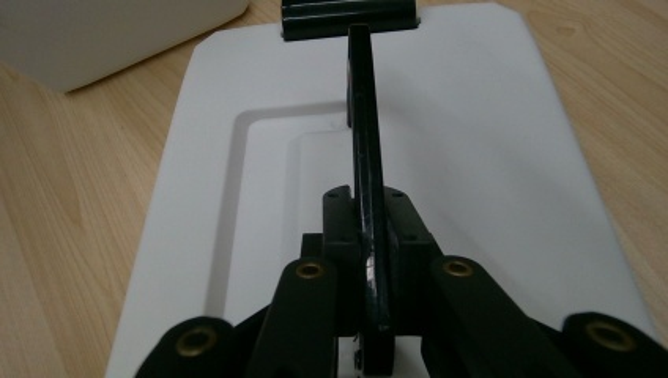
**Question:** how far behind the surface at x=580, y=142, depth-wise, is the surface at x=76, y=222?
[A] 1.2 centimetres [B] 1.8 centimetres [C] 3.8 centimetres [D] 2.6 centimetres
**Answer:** C

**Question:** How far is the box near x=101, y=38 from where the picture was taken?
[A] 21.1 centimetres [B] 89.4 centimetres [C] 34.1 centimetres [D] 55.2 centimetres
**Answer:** A

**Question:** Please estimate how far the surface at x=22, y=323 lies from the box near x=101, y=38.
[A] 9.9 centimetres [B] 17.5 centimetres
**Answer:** B

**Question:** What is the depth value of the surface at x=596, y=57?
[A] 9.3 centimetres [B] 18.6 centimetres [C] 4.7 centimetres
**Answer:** B

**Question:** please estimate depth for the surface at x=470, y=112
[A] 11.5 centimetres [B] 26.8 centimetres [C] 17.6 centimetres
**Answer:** C

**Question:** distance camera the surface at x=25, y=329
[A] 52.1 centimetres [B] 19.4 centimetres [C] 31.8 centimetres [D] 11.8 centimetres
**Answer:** B

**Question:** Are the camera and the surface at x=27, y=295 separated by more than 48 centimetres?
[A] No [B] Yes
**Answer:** A

